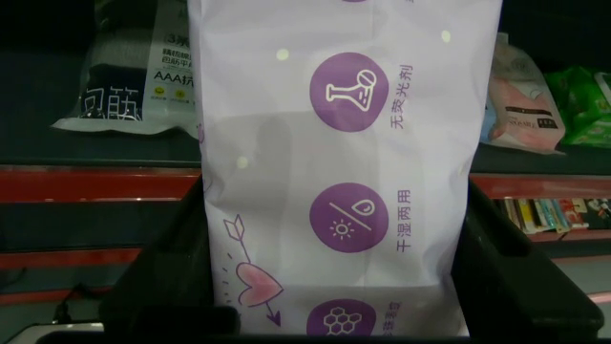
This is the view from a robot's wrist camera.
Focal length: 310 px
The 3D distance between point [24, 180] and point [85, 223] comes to 41.7 cm.
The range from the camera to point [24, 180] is 30.4 cm.
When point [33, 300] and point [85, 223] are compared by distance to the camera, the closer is point [85, 223].
